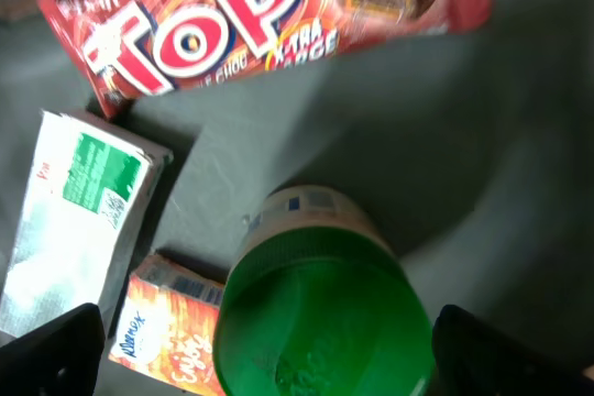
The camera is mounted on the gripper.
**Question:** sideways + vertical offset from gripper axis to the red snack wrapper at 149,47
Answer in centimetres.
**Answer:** left 4.6 centimetres; up 6.4 centimetres

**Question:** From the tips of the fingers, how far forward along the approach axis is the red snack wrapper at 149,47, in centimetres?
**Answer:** 8.3 centimetres

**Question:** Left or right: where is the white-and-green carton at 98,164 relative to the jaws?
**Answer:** left

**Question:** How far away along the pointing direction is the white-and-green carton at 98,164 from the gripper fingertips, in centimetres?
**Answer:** 7.5 centimetres

